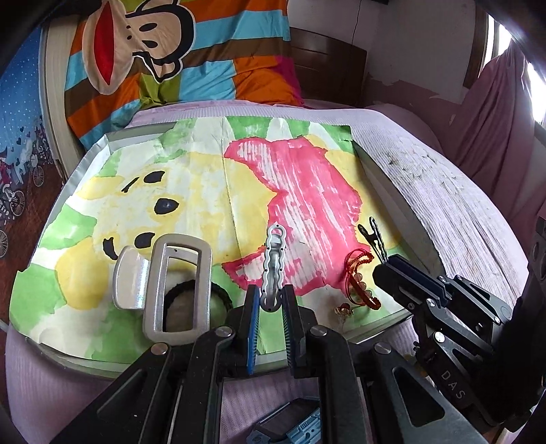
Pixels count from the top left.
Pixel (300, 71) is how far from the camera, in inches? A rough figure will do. 42 inches.
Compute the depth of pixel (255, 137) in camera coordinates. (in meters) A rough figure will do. 0.23 meters.
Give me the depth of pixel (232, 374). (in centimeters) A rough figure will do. 6 centimeters.
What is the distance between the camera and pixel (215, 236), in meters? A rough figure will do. 0.16 meters.
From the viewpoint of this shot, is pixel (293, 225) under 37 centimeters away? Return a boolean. True
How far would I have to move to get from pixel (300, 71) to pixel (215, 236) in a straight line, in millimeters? 1453 millimeters.
